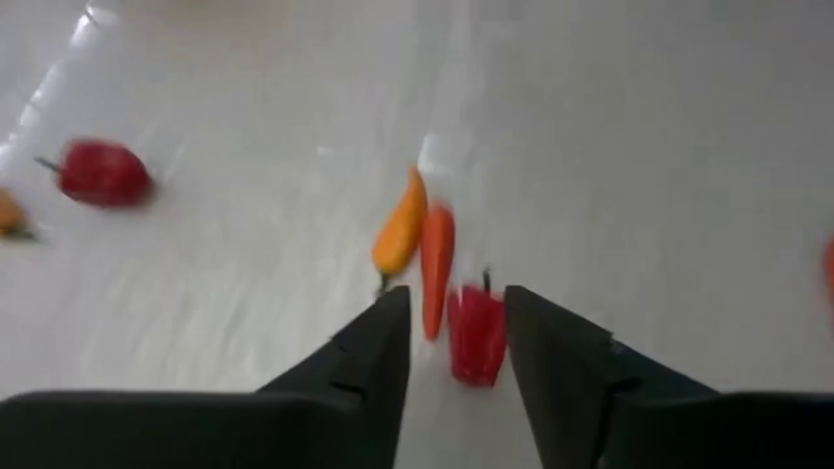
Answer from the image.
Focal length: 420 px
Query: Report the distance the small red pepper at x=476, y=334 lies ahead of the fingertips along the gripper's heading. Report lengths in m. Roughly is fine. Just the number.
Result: 0.04
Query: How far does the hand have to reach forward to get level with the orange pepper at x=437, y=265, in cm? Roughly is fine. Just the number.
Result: 7
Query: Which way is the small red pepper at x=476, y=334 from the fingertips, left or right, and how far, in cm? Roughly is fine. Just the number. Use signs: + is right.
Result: 1
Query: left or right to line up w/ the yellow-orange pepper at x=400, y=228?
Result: left
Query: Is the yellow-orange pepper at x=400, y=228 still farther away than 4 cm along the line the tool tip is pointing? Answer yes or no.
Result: yes
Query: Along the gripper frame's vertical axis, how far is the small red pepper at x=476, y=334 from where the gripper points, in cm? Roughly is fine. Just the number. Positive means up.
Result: -3
